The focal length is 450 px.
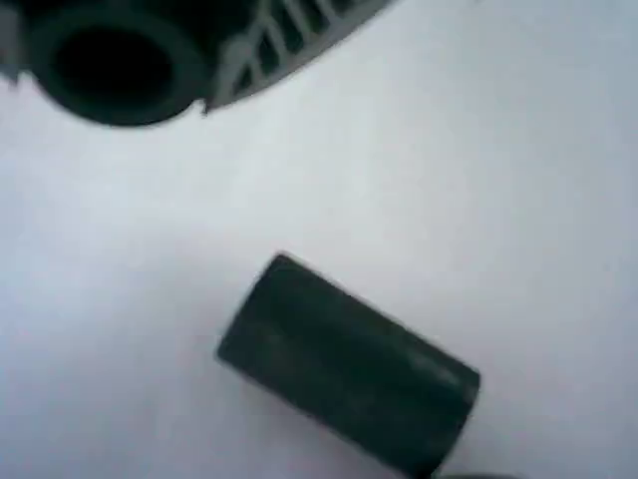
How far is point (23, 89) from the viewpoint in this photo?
0.161 metres

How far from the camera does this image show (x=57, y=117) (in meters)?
0.165

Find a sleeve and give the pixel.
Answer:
[115,65]

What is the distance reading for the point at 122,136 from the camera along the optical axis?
167mm

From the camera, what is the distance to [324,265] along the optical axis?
7.31 inches
